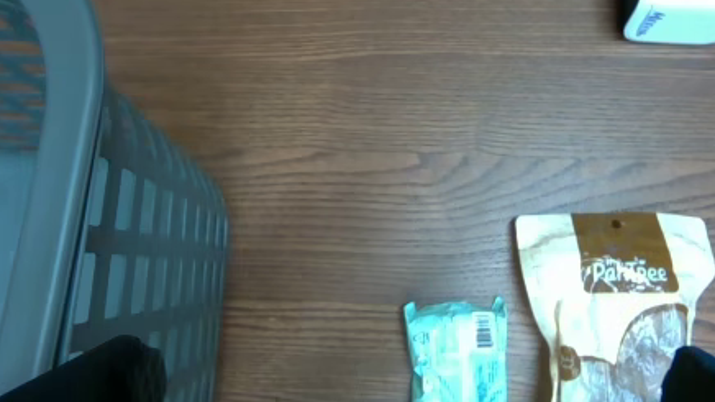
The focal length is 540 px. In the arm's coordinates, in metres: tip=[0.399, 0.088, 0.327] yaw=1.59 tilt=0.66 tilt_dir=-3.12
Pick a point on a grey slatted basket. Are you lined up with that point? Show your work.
Grey slatted basket: at (54, 219)
Going straight down, the gripper lands at: (409, 309)
Error right in the picture ≈ -0.086 m
Error up in the picture ≈ 0.031 m
Picture right, in the arm's axes = (cos(yaw), sin(yaw)) = (cos(1.59), sin(1.59)) = (-0.019, 1.000)
Picture up, in the arm's axes = (-sin(yaw), cos(yaw)) = (-1.000, -0.019)
Move = error right · picture right + error up · picture up = -0.086 · (-0.019, 1.000) + 0.031 · (-1.000, -0.019) = (-0.029, -0.087) m
Target = tip + move = (0.399, 0.088) + (-0.029, -0.087) = (0.370, 0.001) m
Length of the move = √((-0.029)² + (-0.087)²) = 0.092 m
Lined up (within 0.02 m)? 0.092 ≥ 0.02, so no
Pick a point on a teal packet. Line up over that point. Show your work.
Teal packet: at (456, 332)
Going straight down, the gripper lands at: (409, 309)
Error right in the picture ≈ 0.036 m
Error up in the picture ≈ -0.016 m
Picture right, in the arm's axes = (cos(yaw), sin(yaw)) = (cos(1.59), sin(1.59)) = (-0.019, 1.000)
Picture up, in the arm's axes = (-sin(yaw), cos(yaw)) = (-1.000, -0.019)
Move = error right · picture right + error up · picture up = 0.036 · (-0.019, 1.000) + (-0.016) · (-1.000, -0.019) = (0.015, 0.036) m
Target = tip + move = (0.399, 0.088) + (0.015, 0.036) = (0.414, 0.124) m
Length of the move = √(0.015² + 0.036²) = 0.039 m
Already lined up (within 0.02 m)? 0.039 ≥ 0.02, so no
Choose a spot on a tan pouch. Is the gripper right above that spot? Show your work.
Tan pouch: at (620, 268)
Going straight down, the gripper lands at: (409, 309)
Error right in the picture ≈ 0.156 m
Error up in the picture ≈ 0.031 m
Picture right, in the arm's axes = (cos(yaw), sin(yaw)) = (cos(1.59), sin(1.59)) = (-0.019, 1.000)
Picture up, in the arm's axes = (-sin(yaw), cos(yaw)) = (-1.000, -0.019)
Move = error right · picture right + error up · picture up = 0.156 · (-0.019, 1.000) + 0.031 · (-1.000, -0.019) = (-0.034, 0.155) m
Target = tip + move = (0.399, 0.088) + (-0.034, 0.155) = (0.365, 0.243) m
Length of the move = √((-0.034)² + 0.155²) = 0.159 m
Lined up (within 0.02 m)? 0.159 ≥ 0.02, so no
